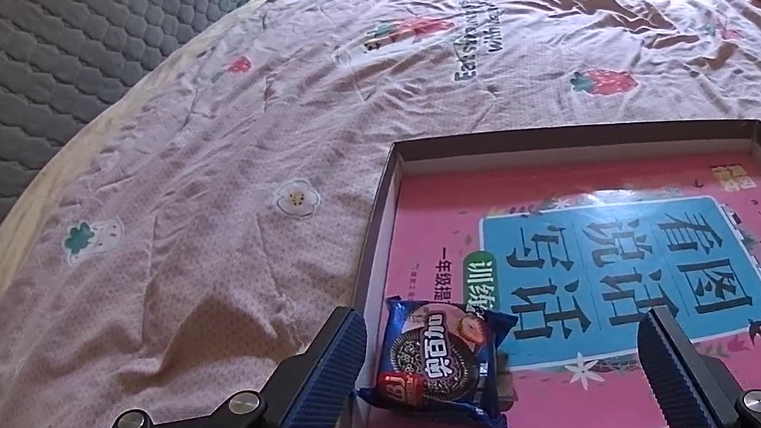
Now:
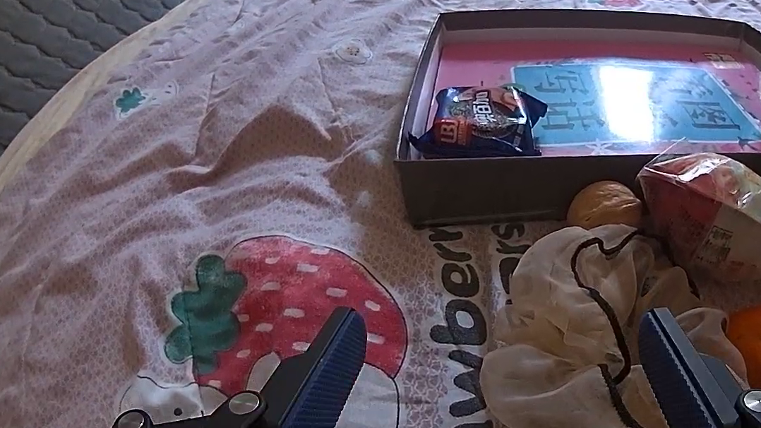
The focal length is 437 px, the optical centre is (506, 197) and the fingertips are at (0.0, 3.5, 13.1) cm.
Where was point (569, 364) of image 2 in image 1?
out of view
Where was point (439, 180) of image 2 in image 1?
out of view
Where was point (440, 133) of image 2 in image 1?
[386, 391]
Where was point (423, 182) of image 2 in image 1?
out of view
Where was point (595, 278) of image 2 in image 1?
out of view
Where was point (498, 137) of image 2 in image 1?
[455, 399]
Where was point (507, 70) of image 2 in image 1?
[475, 226]
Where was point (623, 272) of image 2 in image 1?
out of view
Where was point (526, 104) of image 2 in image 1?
[491, 329]
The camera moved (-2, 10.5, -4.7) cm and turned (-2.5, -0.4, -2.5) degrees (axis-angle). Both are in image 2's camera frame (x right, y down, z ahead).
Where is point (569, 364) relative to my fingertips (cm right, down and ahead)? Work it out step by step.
In image 1: out of view, so can't triangulate
Estimated depth ≈ 12.2 cm
Right of the camera ≈ 1.9 cm
Down from the camera ≈ 4.9 cm
From the fingertips = (right, down, depth) − fingertips = (1.9, 4.9, 12.2) − (0.0, 3.5, 13.1) = (1.9, 1.4, -0.9) cm
Is that point where the fingertips would close? maybe
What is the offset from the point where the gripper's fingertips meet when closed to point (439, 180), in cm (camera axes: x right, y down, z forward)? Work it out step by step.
In image 1: out of view, so can't triangulate
Estimated depth ≈ 19.8 cm
Right of the camera = (x − centre x) × depth / focal length = (439 − 506) × 19.8 / 437 = -3.0 cm
Down from the camera = (y − centre y) × depth / focal length = (180 − 197) × 19.8 / 437 = -0.8 cm
From the fingertips = (right, down, depth) − fingertips = (-3.0, -0.8, 19.8) − (0.0, 3.5, 13.1) = (-3.0, -4.3, 6.7) cm
Is that point where the fingertips would close? no
